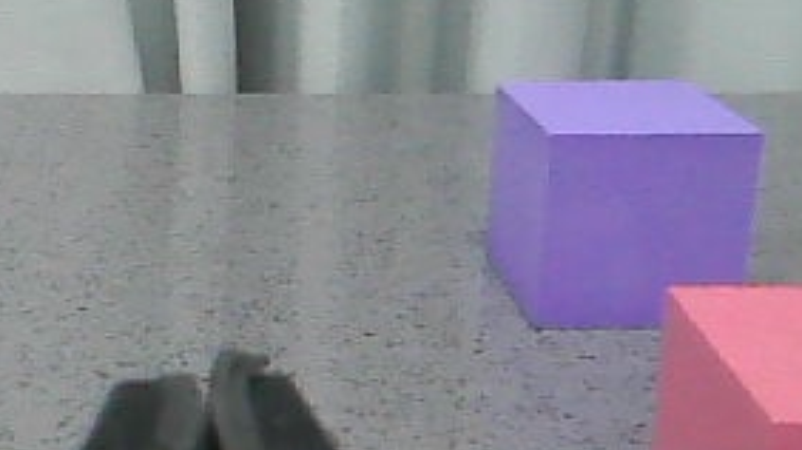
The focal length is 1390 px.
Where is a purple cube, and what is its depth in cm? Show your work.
Pixel: (624, 195)
Edge pixels: (490, 203), (755, 203)
Apparent size = 755 − 490 = 265 px
True size ≈ 8.0 cm
Depth = focal length × true size ÷ apparent size = 1390 × 8.0 ÷ 265 = 42.0 cm
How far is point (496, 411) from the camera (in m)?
0.362
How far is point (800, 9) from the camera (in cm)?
66.8
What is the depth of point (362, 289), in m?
0.441
